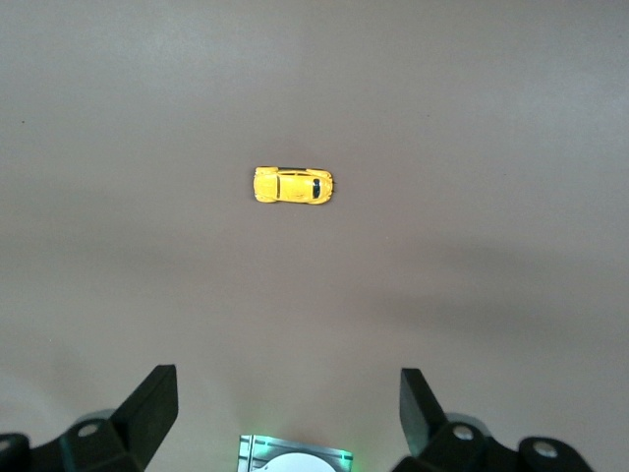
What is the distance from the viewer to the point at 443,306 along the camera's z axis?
21.85 inches

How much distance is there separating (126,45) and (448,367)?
646mm

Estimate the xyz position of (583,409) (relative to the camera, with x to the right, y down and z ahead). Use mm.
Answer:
(409, 264, 579)

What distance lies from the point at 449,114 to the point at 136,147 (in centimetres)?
42.8

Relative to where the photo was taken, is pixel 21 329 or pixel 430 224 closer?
pixel 430 224

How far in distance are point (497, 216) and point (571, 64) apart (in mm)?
202

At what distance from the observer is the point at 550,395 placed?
57.8 cm

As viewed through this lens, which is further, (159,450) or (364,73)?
(159,450)

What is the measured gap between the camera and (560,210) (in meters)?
0.51

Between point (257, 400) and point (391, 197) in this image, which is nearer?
point (391, 197)

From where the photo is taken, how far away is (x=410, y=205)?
0.52 m

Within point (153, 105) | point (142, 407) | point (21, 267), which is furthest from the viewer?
point (21, 267)

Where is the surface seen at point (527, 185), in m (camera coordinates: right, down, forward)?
(0.279, -0.069, 0.501)

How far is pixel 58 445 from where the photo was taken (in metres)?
0.10

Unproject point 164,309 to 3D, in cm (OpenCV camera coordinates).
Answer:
(-24.0, 11.3, 59.8)

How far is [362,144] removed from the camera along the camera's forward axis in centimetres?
50.6

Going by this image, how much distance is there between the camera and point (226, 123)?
0.51 m

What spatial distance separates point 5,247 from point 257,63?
0.49 metres

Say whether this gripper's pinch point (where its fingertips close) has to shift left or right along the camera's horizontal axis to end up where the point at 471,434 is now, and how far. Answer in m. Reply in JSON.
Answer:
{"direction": "right", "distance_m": 0.053}

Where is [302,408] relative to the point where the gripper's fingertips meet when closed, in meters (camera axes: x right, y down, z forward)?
(-0.014, 0.222, 0.461)

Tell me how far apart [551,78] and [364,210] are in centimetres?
28.3

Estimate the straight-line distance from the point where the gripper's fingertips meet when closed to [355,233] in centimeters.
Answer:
38.7

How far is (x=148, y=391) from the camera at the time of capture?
12.7cm

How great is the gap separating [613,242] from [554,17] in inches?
11.78

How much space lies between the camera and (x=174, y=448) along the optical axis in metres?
0.67

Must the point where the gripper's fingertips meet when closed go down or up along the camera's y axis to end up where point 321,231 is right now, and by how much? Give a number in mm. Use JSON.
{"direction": "up", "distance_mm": 68}

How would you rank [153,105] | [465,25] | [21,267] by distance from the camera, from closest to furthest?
[465,25]
[153,105]
[21,267]
